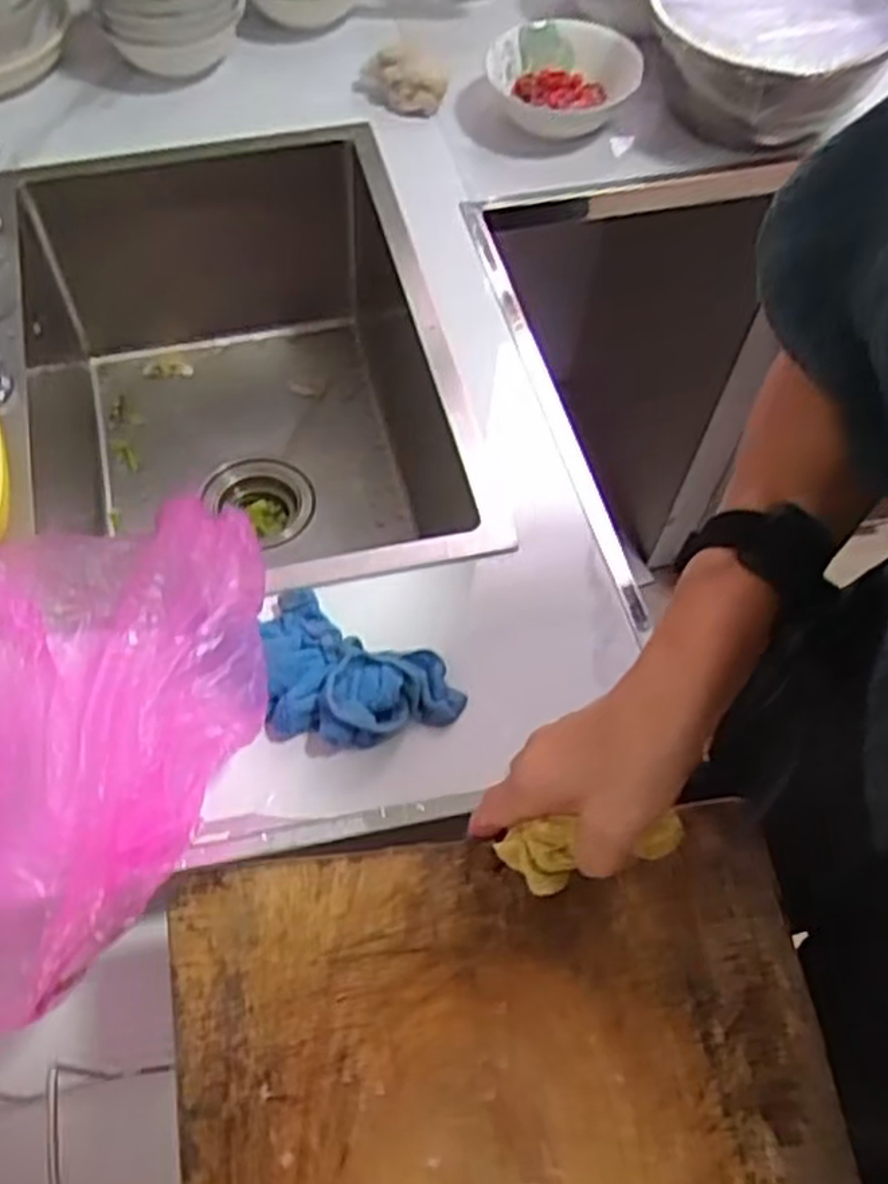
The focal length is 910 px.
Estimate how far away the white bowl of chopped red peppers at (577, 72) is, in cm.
81.3
